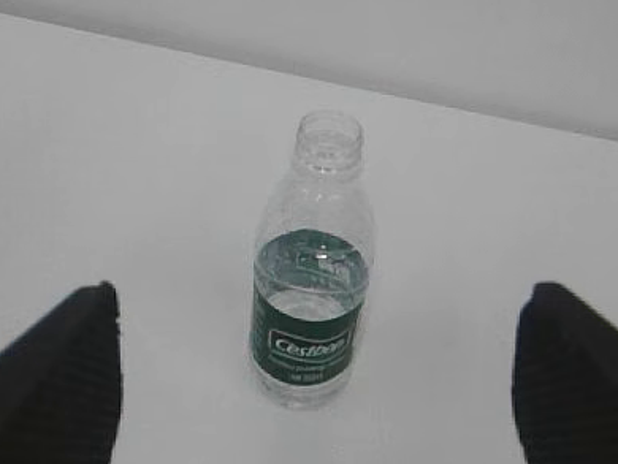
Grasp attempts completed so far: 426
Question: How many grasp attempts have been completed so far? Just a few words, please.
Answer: 426 grasp attempts

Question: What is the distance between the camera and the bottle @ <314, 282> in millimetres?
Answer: 372 millimeters.

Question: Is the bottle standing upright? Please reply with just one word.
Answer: Yes

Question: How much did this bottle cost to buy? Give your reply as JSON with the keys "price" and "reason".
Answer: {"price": null, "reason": "The photo doesn't show what was paid for the bottle, so I can't tell."}

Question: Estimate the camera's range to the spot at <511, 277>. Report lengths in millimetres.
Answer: 522 millimeters.

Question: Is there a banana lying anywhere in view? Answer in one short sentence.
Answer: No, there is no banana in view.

